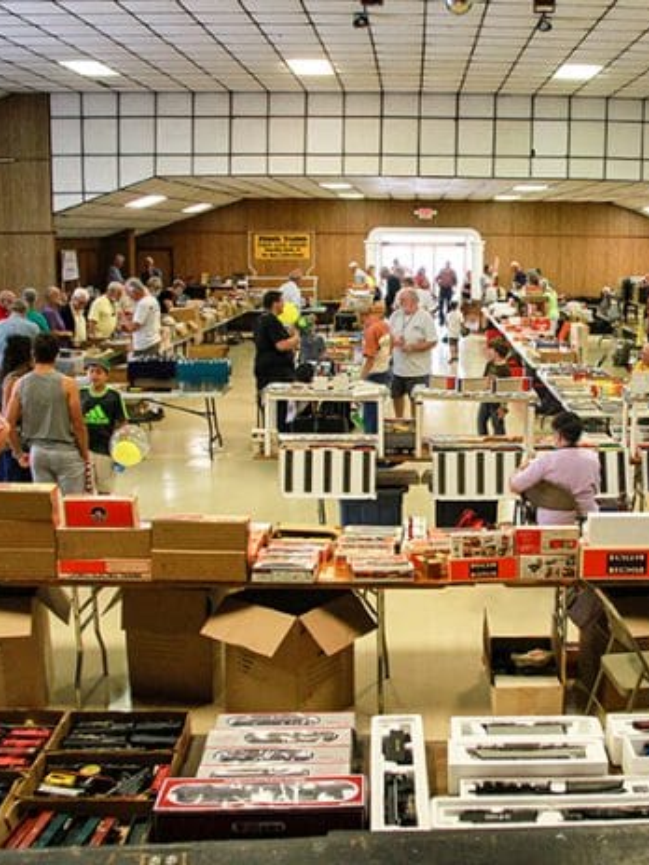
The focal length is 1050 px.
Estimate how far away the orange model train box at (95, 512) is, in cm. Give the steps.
Edges: (62, 512), (137, 512)
Actual size ≈ 35.7 cm
Apparent size = 137 - 62 = 75 px
Distance from the camera = focal length · actual size / apparent size = 1050 · 35.7 / 75 = 499.8 cm
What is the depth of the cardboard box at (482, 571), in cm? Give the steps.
Edges: (447, 571), (518, 568)
Actual size ≈ 34.6 cm
Apparent size = √((518 - 447)² + (571 - 568)²) = 71 px
Distance from the camera = focal length · actual size / apparent size = 1050 · 34.6 / 71 = 511.7 cm
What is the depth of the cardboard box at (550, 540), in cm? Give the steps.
Edges: (513, 541), (579, 539)
Actual size ≈ 31.7 cm
Apparent size = √((579 - 513)² + (541 - 539)²) = 66 px
Distance from the camera = focal length · actual size / apparent size = 1050 · 31.7 / 66 = 504.3 cm
